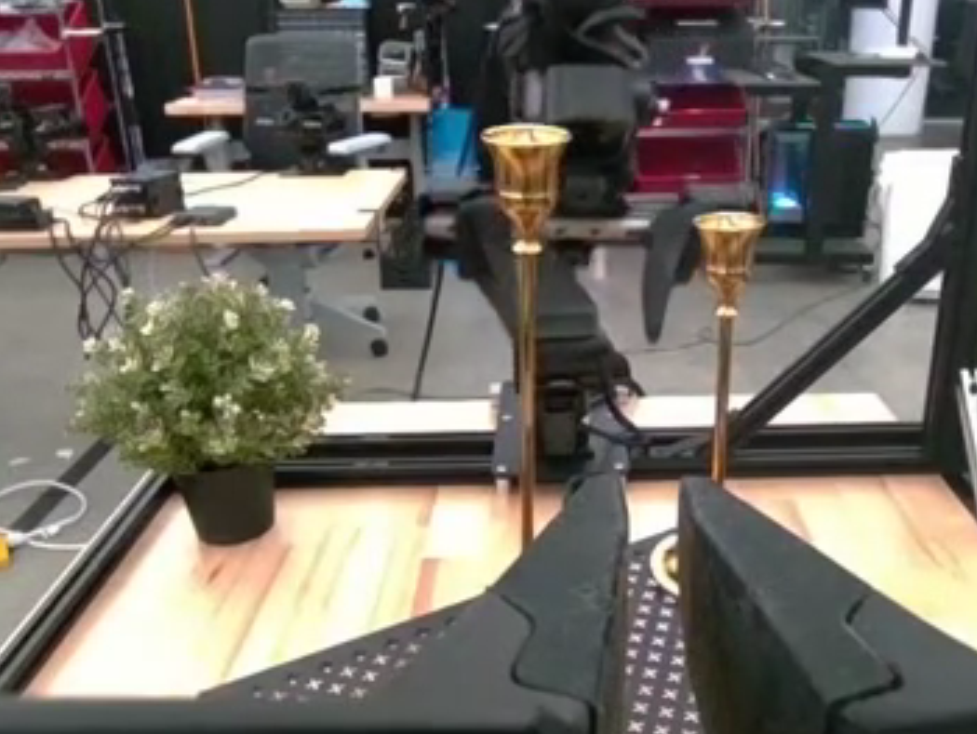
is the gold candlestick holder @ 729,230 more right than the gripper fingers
yes
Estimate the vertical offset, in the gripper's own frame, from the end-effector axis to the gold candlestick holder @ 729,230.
0.041 m down
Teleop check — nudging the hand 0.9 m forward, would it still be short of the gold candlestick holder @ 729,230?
no
